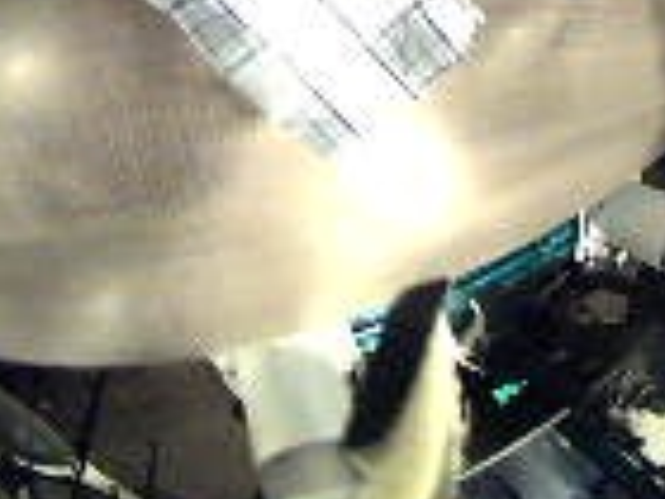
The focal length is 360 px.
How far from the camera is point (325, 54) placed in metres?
0.142

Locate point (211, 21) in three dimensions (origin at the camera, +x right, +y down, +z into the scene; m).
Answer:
(-0.053, -0.083, 0.122)

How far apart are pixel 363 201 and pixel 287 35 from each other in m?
0.103

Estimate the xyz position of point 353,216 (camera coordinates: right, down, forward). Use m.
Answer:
(0.012, -0.019, 0.212)

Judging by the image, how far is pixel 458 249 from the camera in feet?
0.829

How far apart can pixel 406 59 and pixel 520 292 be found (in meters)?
0.409

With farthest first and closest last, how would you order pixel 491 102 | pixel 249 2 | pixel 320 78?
1. pixel 491 102
2. pixel 320 78
3. pixel 249 2

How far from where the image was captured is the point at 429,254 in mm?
247

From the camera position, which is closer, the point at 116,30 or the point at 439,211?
the point at 116,30

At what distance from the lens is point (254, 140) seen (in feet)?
0.564

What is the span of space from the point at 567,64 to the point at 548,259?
32.3 centimetres

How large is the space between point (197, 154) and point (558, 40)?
0.229 meters

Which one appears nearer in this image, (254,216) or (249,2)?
(249,2)

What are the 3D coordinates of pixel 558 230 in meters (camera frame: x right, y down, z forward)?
(0.287, -0.003, 0.427)

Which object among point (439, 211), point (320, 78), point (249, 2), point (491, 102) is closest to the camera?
point (249, 2)

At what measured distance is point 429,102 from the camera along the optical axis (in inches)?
7.08

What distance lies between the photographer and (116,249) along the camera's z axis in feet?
0.630

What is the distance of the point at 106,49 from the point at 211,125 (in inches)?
2.32

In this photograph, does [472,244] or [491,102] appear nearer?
[491,102]

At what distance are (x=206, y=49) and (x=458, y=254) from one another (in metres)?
0.206

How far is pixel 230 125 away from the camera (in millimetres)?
165

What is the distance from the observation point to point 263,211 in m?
0.196

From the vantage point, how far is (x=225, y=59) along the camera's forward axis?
0.425ft
